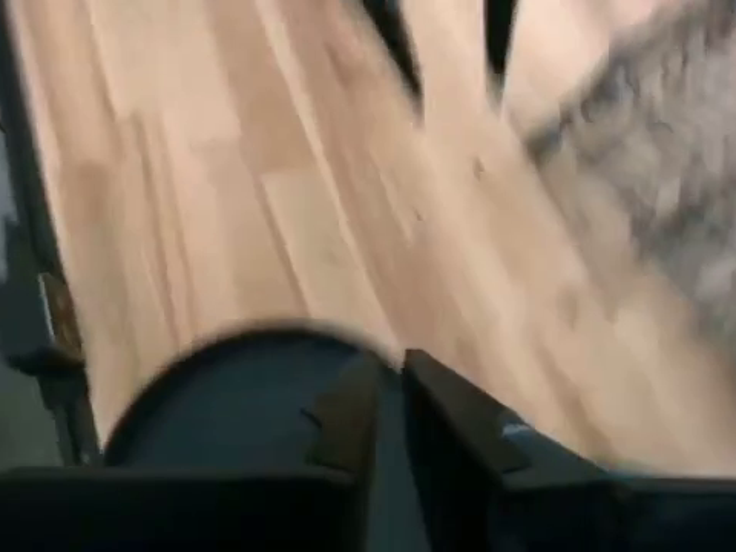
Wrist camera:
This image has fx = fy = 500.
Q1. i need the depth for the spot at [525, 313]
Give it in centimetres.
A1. It's about 38.5 cm away.

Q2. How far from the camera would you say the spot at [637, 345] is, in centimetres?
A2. Roughly 40.0 cm from the viewpoint.

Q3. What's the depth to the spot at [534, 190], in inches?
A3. Depth: 16.9 in.

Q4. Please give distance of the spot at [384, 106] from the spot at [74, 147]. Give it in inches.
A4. Roughly 9.5 in in a straight line.

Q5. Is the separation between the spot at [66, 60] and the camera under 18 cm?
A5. nope

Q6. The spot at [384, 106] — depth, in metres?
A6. It's about 0.420 m away.

